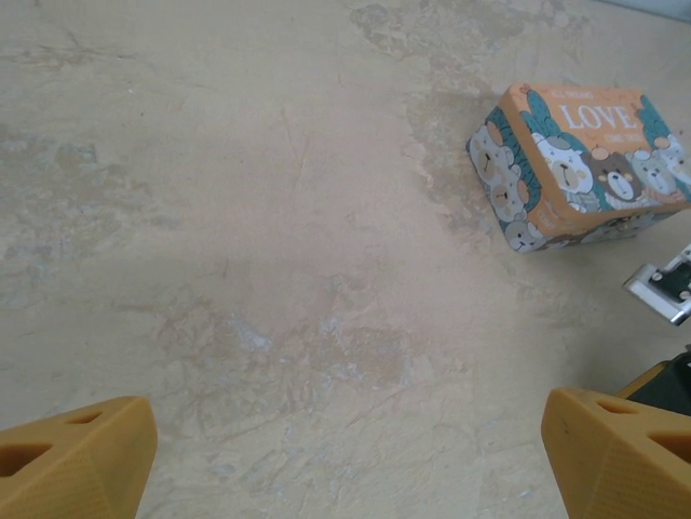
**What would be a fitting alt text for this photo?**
A decorated box sits on a mottled beige surface, with yellow gripper fingers in the lower corners.

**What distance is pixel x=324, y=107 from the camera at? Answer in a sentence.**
From where the picture was taken, pixel x=324, y=107 is about 381 mm away.

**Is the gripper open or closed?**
It is open.

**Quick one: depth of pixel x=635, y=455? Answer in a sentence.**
Along the camera's viewing axis, pixel x=635, y=455 is 64 mm out.

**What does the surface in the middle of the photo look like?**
It is a beige surface with a worn, mottled look and patchy grey and brown marks.

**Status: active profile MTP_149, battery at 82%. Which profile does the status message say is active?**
The active profile is MTP_149.

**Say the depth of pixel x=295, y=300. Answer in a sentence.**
The camera sees pixel x=295, y=300 at a depth of 294 mm.

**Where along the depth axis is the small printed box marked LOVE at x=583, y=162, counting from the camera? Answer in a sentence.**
The distance between the lens and the small printed box marked LOVE at x=583, y=162 is 334 mm.

